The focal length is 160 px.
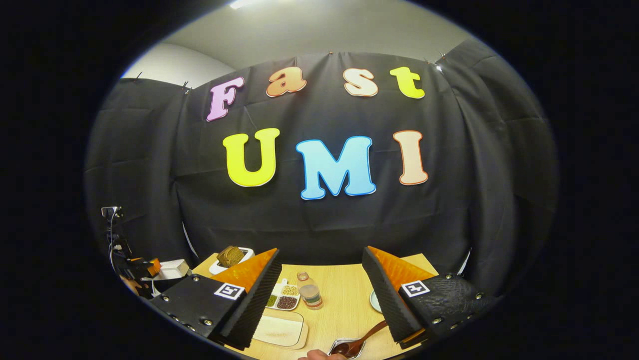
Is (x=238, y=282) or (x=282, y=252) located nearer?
(x=238, y=282)

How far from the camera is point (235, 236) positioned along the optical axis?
759 millimetres

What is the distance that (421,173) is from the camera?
2.265 ft

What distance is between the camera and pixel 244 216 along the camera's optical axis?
2.463 ft

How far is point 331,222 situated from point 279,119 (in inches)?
24.30

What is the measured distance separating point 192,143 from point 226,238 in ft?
2.14

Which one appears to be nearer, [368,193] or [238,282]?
[238,282]

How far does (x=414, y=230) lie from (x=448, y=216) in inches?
9.19

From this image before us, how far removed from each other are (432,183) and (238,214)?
3.325ft

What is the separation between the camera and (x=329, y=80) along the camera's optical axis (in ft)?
2.34

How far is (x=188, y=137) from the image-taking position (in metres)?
0.66

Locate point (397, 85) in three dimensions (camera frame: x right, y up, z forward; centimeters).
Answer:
(43.4, 63.2, 69.2)

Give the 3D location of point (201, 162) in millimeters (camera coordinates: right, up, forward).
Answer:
(-677, 129, 720)

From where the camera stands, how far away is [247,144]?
2.402 feet

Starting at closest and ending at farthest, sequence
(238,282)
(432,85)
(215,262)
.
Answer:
(238,282) < (215,262) < (432,85)

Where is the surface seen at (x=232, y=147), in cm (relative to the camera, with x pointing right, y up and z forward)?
(-46.3, 21.0, 73.0)

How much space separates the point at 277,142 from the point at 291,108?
8.37 inches

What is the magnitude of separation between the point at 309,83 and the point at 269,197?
2.332 ft

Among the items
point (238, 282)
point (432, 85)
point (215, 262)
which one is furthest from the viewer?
point (432, 85)

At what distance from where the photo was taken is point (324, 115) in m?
0.72

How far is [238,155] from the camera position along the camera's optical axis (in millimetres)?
732

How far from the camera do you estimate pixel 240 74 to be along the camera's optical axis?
695mm

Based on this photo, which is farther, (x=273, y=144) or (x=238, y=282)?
(x=273, y=144)
